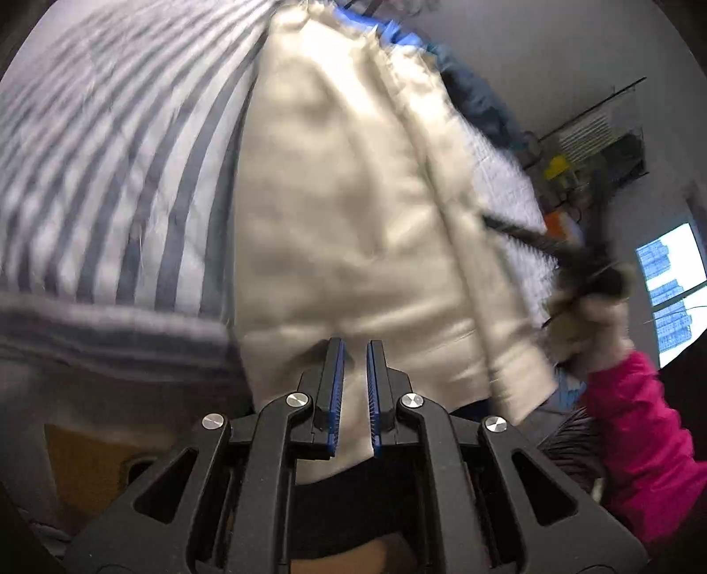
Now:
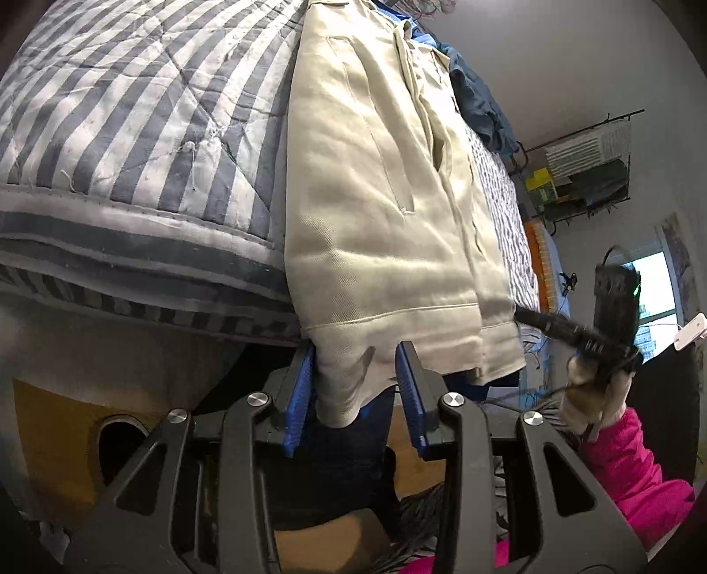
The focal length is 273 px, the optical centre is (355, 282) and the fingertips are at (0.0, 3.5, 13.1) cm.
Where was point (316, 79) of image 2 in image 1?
[263, 124]
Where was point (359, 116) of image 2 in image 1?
[314, 155]
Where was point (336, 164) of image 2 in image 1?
[278, 226]
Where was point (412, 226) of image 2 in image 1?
[381, 273]
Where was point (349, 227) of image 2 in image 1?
[298, 299]
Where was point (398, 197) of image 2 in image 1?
[366, 240]
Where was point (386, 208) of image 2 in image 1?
[342, 266]
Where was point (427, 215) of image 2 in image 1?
[405, 250]
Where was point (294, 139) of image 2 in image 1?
[236, 201]
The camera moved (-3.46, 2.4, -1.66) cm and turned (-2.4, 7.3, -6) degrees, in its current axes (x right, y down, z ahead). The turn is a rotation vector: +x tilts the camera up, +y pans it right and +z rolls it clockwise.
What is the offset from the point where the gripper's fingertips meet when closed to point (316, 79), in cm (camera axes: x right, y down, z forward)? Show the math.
In image 1: (263, 124)
Lens distortion: too large to triangulate
Depth by eye ≈ 13.3 cm
Right of the camera ≈ -2.4 cm
Down from the camera ≈ -12.6 cm
From the fingertips = (right, down, depth) - fingertips = (-2.4, -12.6, 13.3) - (0.0, 3.5, 13.1) = (-2.4, -16.1, 0.2) cm
Would closing now pinch that exact spot? no
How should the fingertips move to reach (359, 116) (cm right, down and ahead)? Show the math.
In image 1: (314, 155)
Lens distortion: significant, but it mostly cancels in the depth
With the camera's turn undone = (314, 155) rotated by (2.4, -7.3, 6) degrees = (291, 132)
Parallax in x = 291 - 359 = -68 px
Pixels from centre = 291 - 355 = -64 px
Depth = (focal length · move right - pixels from centre · move ahead) / parallax = (273 · (-3.46) - (-64) · (-1.66)) / (-68) = (-944.58 - 106.24) / (-68) = -1050.82 / (-68) = 15.5 cm
Right of the camera ≈ 0.3 cm
Down from the camera ≈ -10.9 cm
From the fingertips = (right, down, depth) - fingertips = (0.3, -10.9, 15.5) - (0.0, 3.5, 13.1) = (0.3, -14.4, 2.4) cm
Would closing now pinch that exact spot? no
